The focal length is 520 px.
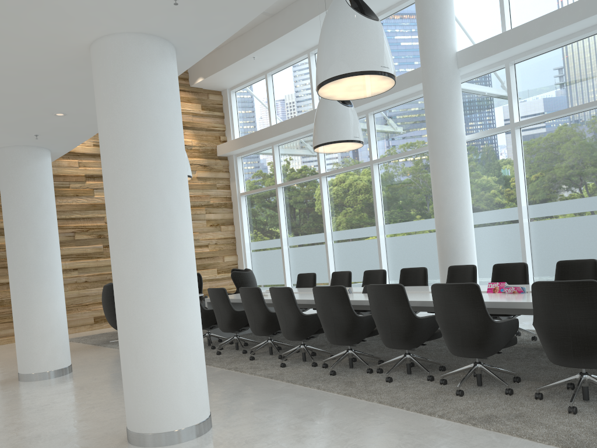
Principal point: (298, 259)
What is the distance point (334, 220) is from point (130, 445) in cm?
894

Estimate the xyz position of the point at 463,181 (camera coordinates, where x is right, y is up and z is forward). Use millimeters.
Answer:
(2849, 1361, 8943)

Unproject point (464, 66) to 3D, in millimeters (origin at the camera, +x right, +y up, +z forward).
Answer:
(2855, 3331, 8899)

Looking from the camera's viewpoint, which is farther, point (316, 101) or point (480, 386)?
point (316, 101)

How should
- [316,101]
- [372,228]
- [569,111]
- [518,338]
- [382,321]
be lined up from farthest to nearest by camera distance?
1. [316,101]
2. [372,228]
3. [569,111]
4. [518,338]
5. [382,321]

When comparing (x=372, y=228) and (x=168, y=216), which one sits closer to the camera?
(x=168, y=216)

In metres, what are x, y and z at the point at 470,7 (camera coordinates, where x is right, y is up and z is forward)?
(3.10, 4.55, 9.31)

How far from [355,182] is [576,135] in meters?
4.76

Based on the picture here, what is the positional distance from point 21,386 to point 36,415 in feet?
5.60

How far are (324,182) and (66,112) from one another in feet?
24.4

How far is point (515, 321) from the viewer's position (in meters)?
4.41

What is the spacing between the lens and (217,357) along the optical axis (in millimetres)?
7180

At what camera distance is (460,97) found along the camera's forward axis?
900cm

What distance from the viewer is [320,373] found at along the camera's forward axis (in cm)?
570

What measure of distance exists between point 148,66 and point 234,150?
402 inches

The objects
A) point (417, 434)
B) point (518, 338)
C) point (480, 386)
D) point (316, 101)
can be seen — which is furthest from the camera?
point (316, 101)

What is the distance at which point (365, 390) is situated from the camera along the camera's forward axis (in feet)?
15.9

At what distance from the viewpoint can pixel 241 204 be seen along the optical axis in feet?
47.7

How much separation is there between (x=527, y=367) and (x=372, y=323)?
158cm

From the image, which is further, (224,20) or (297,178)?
(297,178)

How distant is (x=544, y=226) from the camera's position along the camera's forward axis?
859 cm

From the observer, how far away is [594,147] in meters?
7.90

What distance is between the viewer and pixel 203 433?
4057 millimetres
